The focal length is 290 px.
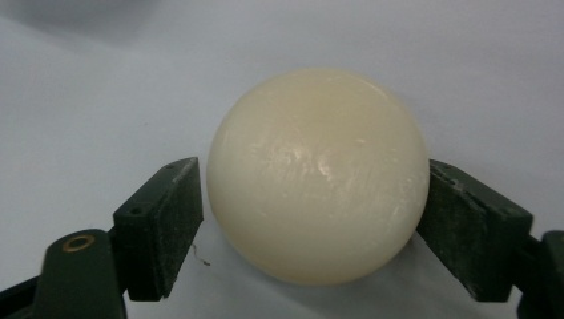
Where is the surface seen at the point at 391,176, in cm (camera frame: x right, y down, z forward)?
(2.6, 0.4, 6.9)

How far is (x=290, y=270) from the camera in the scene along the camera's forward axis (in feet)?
0.22

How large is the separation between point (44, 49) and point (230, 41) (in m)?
0.11

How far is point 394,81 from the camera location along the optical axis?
12.3cm

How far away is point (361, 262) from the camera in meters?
0.07

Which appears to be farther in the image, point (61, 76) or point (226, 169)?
point (61, 76)

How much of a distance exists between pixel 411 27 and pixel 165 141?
12.2cm

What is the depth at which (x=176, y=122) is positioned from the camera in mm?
132

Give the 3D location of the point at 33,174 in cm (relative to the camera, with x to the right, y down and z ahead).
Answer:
(-11.6, 0.7, 13.4)

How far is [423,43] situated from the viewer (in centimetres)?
12.6

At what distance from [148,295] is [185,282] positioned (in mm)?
45

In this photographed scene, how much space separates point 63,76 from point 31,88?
18 millimetres

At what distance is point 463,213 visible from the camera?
69 millimetres

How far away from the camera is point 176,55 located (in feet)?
0.47

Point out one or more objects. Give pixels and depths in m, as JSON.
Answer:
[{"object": "round cream soap bar", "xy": [318, 173], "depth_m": 0.067}]

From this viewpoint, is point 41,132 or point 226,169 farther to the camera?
point 41,132

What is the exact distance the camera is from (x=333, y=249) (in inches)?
2.53

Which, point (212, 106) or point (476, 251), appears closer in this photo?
point (476, 251)
